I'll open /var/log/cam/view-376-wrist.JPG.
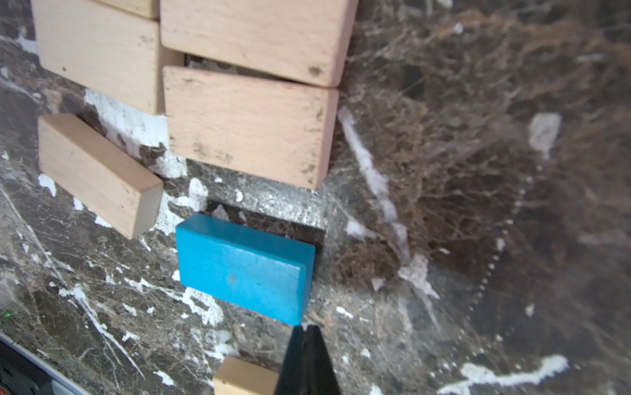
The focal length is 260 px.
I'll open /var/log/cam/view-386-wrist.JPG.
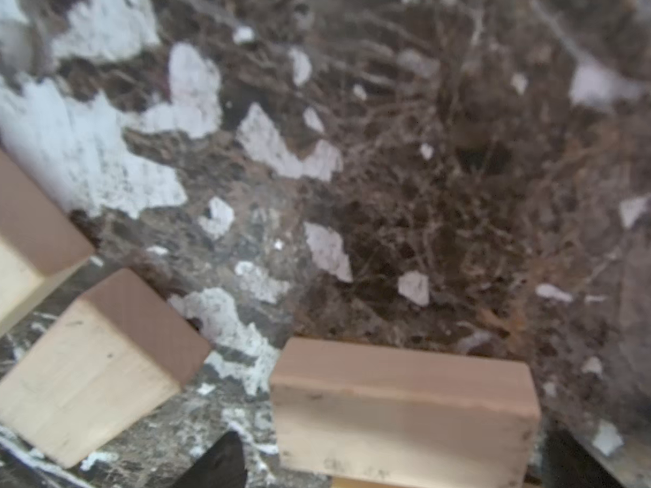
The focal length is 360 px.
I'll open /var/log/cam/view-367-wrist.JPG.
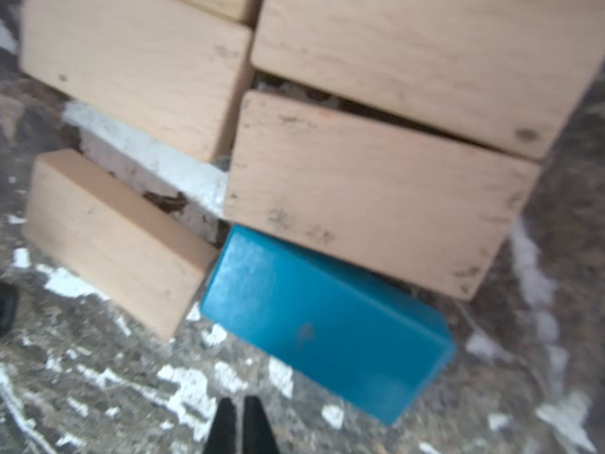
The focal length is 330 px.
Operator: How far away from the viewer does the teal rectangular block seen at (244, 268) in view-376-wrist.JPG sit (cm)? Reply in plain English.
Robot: 10.6 cm.
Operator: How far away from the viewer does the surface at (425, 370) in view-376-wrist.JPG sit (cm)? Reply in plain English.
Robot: It's 11.5 cm away.
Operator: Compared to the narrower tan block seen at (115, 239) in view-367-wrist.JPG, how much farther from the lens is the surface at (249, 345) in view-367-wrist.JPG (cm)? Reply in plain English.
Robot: The surface at (249, 345) in view-367-wrist.JPG sits 2.4 cm further back.
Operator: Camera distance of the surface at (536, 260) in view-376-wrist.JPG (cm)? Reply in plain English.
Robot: Somewhere near 8.8 cm.
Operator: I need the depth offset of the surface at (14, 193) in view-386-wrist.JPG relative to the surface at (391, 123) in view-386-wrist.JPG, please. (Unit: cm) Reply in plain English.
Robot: About 2.5 cm.
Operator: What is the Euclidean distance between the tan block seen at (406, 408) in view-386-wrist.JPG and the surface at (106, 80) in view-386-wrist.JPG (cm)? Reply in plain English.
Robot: It comes to 8.9 cm.
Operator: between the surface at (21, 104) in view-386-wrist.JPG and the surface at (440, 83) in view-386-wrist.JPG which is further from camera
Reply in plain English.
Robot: The surface at (21, 104) in view-386-wrist.JPG is the farther one.
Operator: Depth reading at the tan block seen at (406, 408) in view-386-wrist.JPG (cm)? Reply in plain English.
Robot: Roughly 7.7 cm.
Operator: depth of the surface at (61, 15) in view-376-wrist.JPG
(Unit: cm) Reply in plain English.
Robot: Depth: 9.1 cm.
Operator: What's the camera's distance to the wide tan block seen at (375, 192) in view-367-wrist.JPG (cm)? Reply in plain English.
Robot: Roughly 7.7 cm.
